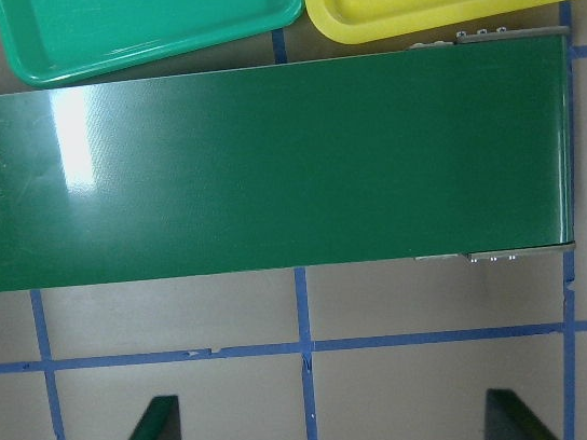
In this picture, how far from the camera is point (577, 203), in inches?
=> 17.1 inches
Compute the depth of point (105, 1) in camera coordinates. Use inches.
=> 16.6 inches
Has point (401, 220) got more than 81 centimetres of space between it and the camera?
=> nope
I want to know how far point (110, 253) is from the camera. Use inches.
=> 15.0 inches
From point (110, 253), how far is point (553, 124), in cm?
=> 34.0 centimetres
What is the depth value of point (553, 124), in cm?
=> 36.1 centimetres
